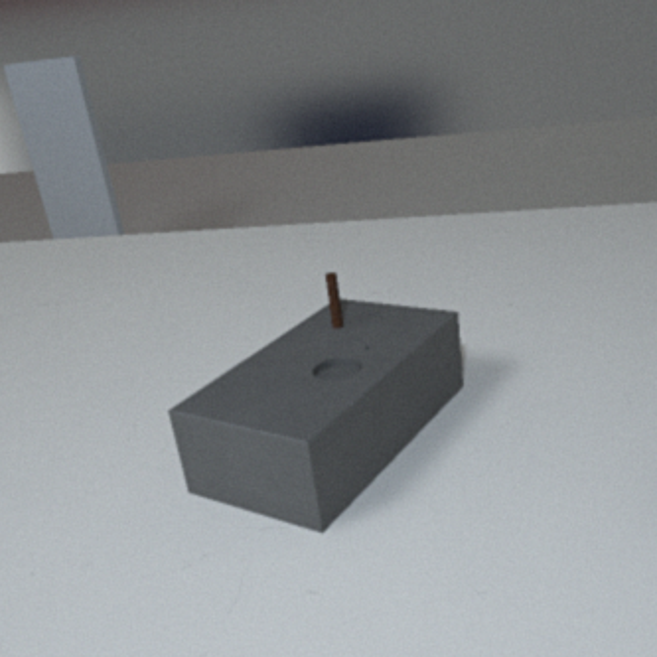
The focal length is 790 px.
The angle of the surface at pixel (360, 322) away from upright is 90°.
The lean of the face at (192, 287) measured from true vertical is 90°.
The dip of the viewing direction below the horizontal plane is 22°.
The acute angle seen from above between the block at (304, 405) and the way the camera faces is 37°.
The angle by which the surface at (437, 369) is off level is 90°.
